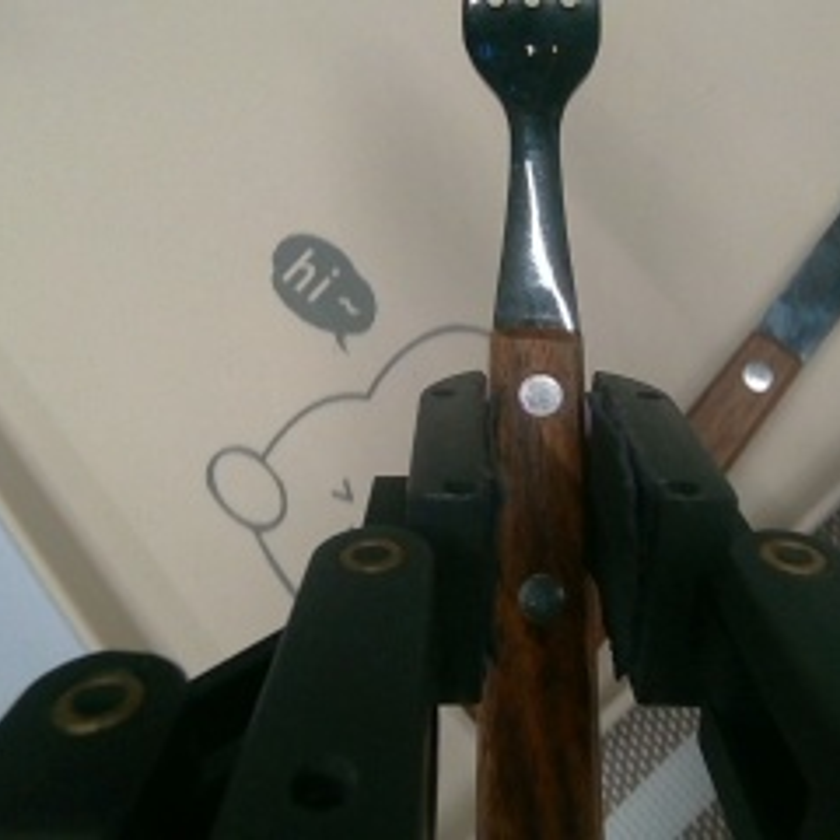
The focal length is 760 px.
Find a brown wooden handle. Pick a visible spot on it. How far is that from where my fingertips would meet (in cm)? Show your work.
Where the fingertips would meet: pixel (538, 464), depth ≈ 11.2 cm
Brown wooden handle: pixel (729, 411), depth ≈ 15.6 cm
Ahead = object depth - fingertip depth = 15.6 - 11.2 = 4.4 cm
Right of the fingertips ≈ 4.3 cm
Down from the fingertips ≈ -0.8 cm
Distance = √(ahead² + right² + down²) = √(4.4² + 4.3² + (-0.8)²) = 6.2 cm
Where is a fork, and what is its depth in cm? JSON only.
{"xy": [526, 36], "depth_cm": 10.7}
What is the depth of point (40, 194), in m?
0.197
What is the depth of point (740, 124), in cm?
18.3
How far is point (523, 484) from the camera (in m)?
0.093
